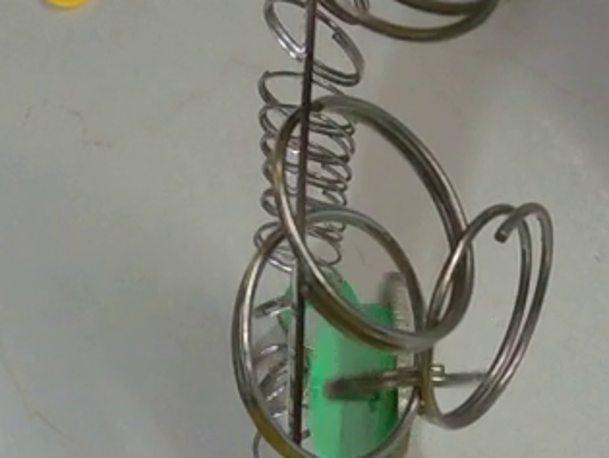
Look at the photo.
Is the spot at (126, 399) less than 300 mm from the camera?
Yep.
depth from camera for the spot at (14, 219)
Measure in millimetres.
251
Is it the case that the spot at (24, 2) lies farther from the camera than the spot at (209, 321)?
Yep.
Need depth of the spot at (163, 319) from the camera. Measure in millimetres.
232
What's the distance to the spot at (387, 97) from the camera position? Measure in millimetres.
258
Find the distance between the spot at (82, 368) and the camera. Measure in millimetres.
228
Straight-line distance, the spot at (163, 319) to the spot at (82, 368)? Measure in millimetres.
28
